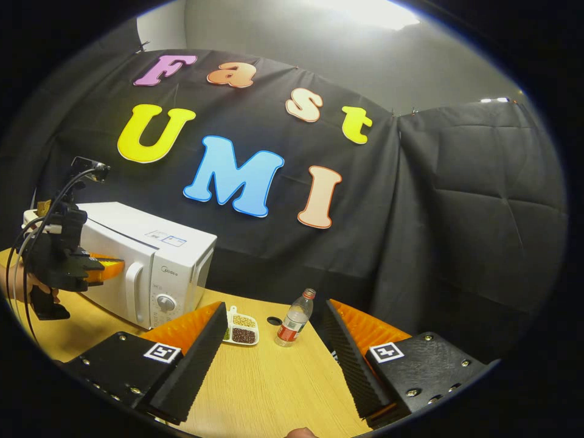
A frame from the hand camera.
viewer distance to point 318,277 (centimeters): 81.5
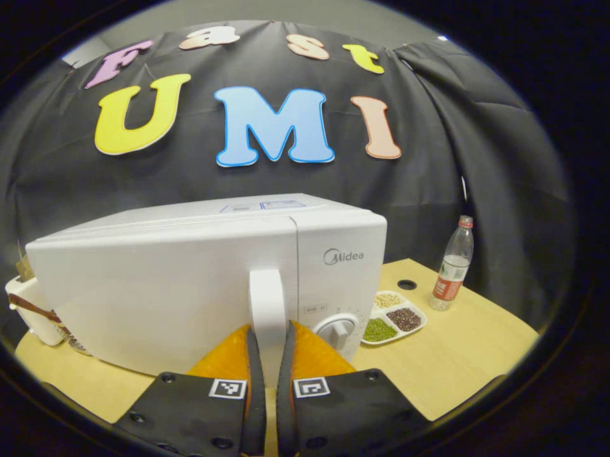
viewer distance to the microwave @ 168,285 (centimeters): 12.2
